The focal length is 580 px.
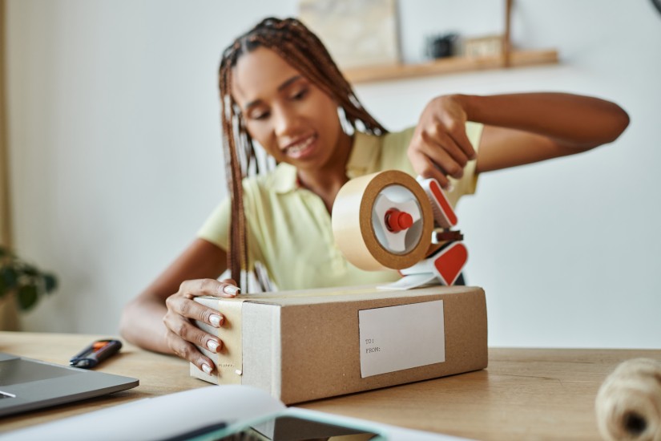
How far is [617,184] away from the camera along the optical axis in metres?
2.04

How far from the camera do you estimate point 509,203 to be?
215 centimetres

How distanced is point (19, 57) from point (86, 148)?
60 centimetres

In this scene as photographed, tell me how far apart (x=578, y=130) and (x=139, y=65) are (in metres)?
2.22

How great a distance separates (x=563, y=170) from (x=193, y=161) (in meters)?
1.55

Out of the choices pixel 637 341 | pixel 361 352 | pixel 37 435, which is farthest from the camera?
pixel 637 341

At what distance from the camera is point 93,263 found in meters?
2.79

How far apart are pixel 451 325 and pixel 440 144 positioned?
237 millimetres

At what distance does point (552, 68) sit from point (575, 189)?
0.44 meters

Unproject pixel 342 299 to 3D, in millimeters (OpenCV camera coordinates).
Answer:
(13, 85, 625)

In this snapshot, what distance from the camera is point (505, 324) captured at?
216 cm

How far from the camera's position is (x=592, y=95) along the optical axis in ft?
6.70

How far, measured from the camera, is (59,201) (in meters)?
2.87

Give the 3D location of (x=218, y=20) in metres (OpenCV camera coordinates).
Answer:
(-0.50, -0.89, 2.59)

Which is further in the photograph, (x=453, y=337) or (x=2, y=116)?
(x=2, y=116)

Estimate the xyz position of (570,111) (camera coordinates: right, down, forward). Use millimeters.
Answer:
(424, -193, 1027)

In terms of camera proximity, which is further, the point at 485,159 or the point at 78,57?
the point at 78,57

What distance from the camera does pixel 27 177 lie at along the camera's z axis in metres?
2.93

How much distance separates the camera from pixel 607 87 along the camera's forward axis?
203cm

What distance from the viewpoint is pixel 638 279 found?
202 cm

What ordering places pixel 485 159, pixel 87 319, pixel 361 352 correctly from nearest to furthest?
1. pixel 361 352
2. pixel 485 159
3. pixel 87 319

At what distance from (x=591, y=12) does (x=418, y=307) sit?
1804 millimetres

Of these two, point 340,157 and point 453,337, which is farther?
point 340,157
